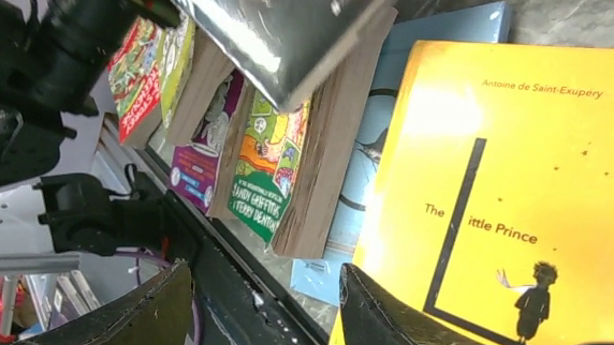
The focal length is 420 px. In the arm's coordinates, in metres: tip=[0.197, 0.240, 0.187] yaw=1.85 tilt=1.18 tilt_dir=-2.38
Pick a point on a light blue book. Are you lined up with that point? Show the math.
Light blue book: at (483, 23)
Where the gripper would land, going straight down: (460, 268)
Offset right in the picture ≈ 0.016 m
Offset up in the picture ≈ 0.148 m
Picture right, in the arm's axes = (cos(yaw), sin(yaw)) = (cos(1.85), sin(1.85)) = (-0.276, 0.961)
Picture up, in the arm's axes = (-sin(yaw), cos(yaw)) = (-0.961, -0.276)
Move = offset right × picture right + offset up × picture up = 0.016 × (-0.276, 0.961) + 0.148 × (-0.961, -0.276) = (-0.147, -0.025) m
Target = tip + move = (0.197, 0.240) + (-0.147, -0.025) = (0.050, 0.215) m
Length of the move = √((-0.147)² + (-0.025)²) = 0.149 m
Lined up (within 0.02 m)? 0.149 ≥ 0.02, so no
